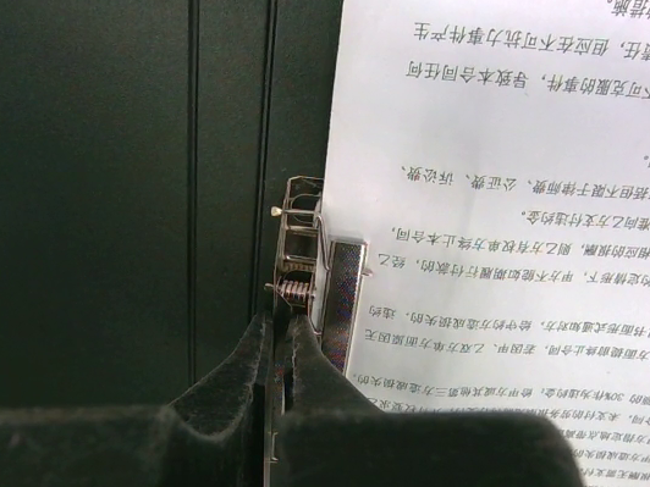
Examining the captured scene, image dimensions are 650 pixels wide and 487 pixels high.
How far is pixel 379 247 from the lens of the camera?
14.1 centimetres

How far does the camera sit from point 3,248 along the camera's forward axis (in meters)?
0.151

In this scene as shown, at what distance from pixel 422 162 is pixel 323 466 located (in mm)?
114

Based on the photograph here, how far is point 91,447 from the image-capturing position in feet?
0.100

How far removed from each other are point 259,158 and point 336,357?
0.212ft

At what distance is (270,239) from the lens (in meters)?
0.145

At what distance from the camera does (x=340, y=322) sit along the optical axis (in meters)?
0.145

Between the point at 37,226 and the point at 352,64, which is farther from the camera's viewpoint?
the point at 37,226

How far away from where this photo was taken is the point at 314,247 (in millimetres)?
143

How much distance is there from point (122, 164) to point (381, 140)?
0.250 feet

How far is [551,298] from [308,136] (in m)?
0.089

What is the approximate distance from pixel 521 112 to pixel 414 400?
0.314 ft

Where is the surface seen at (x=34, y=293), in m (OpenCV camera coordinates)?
(-0.099, 0.017, 0.157)

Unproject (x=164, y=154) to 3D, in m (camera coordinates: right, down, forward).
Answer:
(-0.047, -0.026, 0.139)

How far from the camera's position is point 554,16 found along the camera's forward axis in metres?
0.123

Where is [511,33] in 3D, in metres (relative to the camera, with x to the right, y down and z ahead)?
(0.047, -0.053, 0.124)

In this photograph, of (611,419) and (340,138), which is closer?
(340,138)

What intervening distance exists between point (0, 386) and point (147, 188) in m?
0.103

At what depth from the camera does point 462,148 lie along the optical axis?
0.440 ft

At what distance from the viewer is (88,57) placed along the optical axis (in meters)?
0.130

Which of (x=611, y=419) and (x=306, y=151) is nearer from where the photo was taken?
(x=306, y=151)
